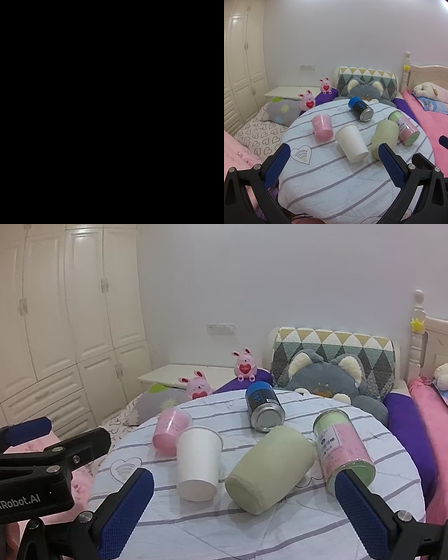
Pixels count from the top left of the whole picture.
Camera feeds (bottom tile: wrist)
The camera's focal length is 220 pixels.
How wide does the hand have to open to take the white paper cup at (199, 462)? Reply in plain English.
=> The physical width of the white paper cup at (199, 462) comes out to 5.9cm.
What's the distance from my viewpoint to the white paper cup at (199, 462)? Reply in plain English.
=> In camera coordinates, the white paper cup at (199, 462) has a depth of 26.2cm.
For this photo, is the blue-and-black can at (263, 406) or the pink-and-green can at (344, 446) closer to the camera? Reply in plain English.
=> The nearer to the camera, of the blue-and-black can at (263, 406) and the pink-and-green can at (344, 446), is the pink-and-green can.
Now determine: the pale green cup at (269, 473) or the pink cup at (170, 429), which is farther from the camera? Reply in plain English.
=> Between the pale green cup at (269, 473) and the pink cup at (170, 429), the greater distance from the camera belongs to the pink cup.
